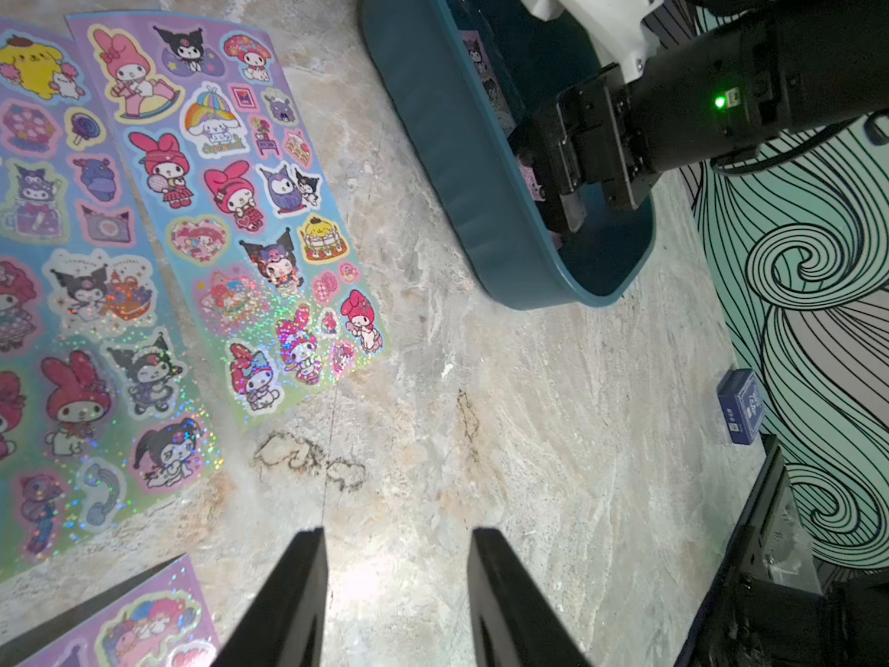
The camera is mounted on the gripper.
Question: If you want to line up with the shallow dark teal plastic tub near (530, 276), is it a left or a right move?
Answer: Right

Question: Along the gripper's forward direction, how far do the fingertips have left to the purple sticker sheet near (187, 80) (millimetres)?
Answer: 143 millimeters

Question: How far ahead of the fingertips is the shallow dark teal plastic tub near (530, 276), measured along the gripper's pointing direction (millimetres)?
Answer: 158 millimeters

Question: Need to know: does aligning with the purple sticker sheet near (187, 80) require a leftward move of the jaws? Answer yes or no.
Answer: Yes

Question: Is the shallow dark teal plastic tub near (530, 276) higher or lower than the gripper's aim point in the wrist camera, and by what distance (millimetres)?
Answer: 3 millimeters up

